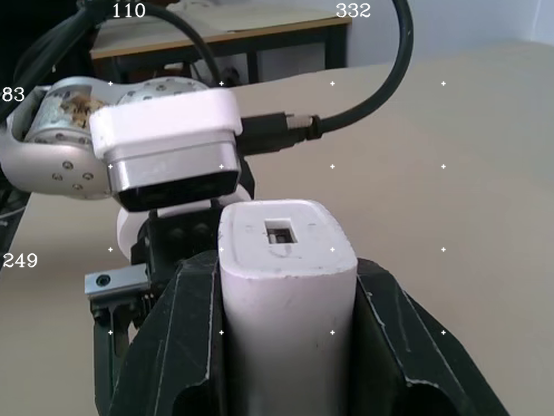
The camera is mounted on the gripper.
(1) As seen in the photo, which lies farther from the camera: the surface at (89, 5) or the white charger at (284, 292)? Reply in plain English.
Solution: Of the surface at (89, 5) and the white charger at (284, 292), the one farther from the camera is the surface at (89, 5).
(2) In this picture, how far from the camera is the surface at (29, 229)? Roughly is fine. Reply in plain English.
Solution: The surface at (29, 229) sits 15 inches from the camera.
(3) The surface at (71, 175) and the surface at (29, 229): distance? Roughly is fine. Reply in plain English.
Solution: The segment joining the surface at (71, 175) and the surface at (29, 229) has a length of 7 inches.
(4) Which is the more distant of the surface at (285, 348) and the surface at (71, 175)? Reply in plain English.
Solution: Of the surface at (285, 348) and the surface at (71, 175), the one sitting further away is the surface at (71, 175).
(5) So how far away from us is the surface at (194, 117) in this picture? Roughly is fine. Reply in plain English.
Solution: The range from the camera to the surface at (194, 117) is 5 inches.
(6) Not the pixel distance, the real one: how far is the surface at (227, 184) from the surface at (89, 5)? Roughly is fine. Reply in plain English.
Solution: Measured point to point, the surface at (227, 184) and the surface at (89, 5) are 3 inches apart.
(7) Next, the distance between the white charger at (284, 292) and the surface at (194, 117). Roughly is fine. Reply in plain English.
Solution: The straight-line distance between the white charger at (284, 292) and the surface at (194, 117) is 3 inches.
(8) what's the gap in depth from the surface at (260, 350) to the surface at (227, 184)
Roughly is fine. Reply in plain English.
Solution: The depth of the surface at (227, 184) exceeds that of the surface at (260, 350) by 3 inches.
